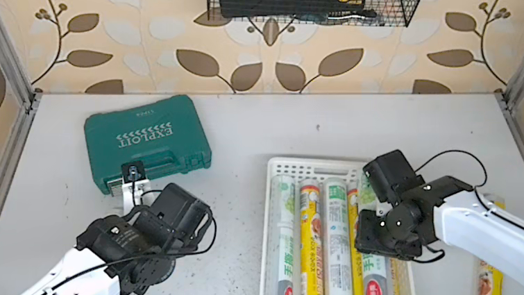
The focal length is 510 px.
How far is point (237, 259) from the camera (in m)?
0.962
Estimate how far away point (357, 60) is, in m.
1.189
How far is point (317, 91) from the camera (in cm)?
125.0
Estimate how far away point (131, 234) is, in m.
0.556
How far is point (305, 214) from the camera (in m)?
0.985
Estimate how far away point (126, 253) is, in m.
0.539
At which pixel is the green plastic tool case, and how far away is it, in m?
(166, 136), 1.083 m
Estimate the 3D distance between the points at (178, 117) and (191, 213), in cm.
54.3
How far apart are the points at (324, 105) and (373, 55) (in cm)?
15.9
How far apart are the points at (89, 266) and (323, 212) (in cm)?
56.3
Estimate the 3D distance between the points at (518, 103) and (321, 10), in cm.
66.1
